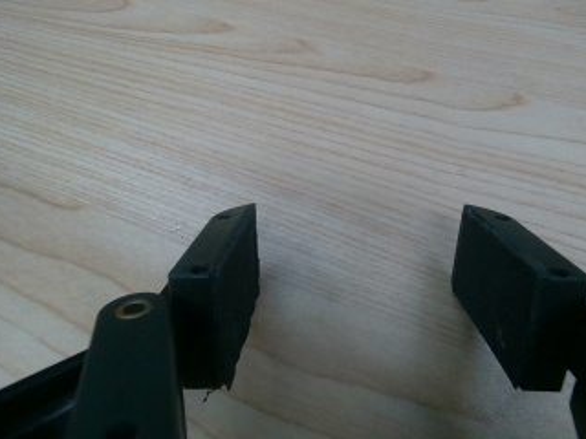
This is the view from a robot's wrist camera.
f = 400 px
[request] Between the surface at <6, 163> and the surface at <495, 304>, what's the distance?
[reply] 15.4 cm
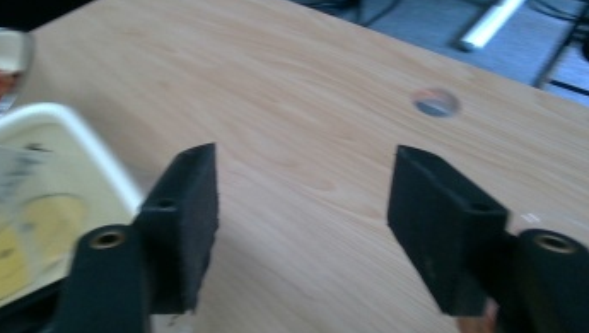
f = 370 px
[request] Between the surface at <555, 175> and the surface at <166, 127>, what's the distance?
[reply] 38.8 cm
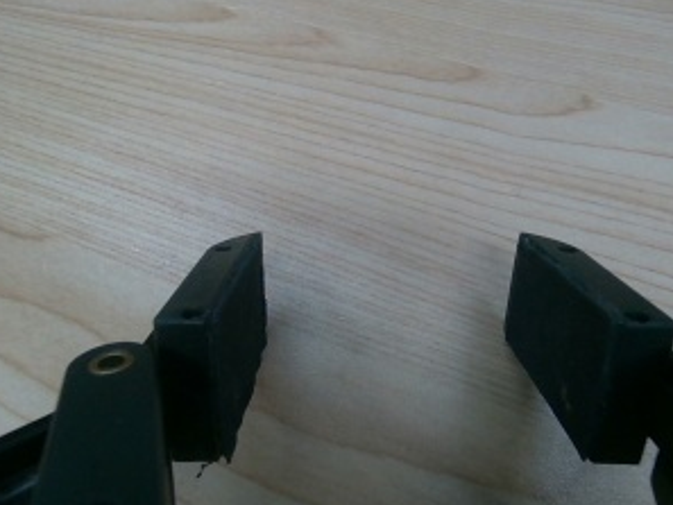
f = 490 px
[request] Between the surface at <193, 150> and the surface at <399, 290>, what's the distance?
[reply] 7.0 cm
